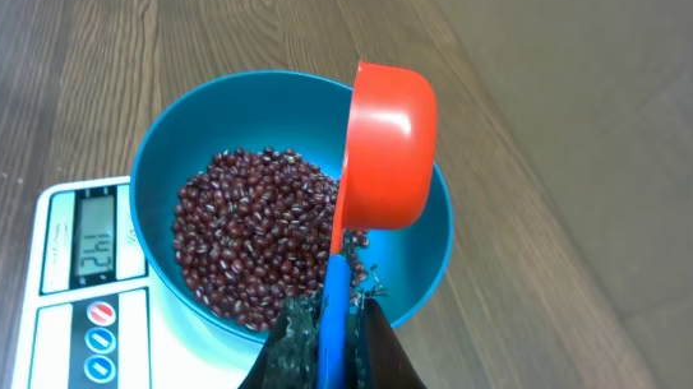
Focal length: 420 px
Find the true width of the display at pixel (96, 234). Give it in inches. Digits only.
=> 0.8
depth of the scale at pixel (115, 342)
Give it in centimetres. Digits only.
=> 22.0
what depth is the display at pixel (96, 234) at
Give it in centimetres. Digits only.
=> 25.2
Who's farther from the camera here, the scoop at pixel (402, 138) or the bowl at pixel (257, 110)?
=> bowl
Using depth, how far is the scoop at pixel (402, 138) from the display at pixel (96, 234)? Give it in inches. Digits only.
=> 8.8
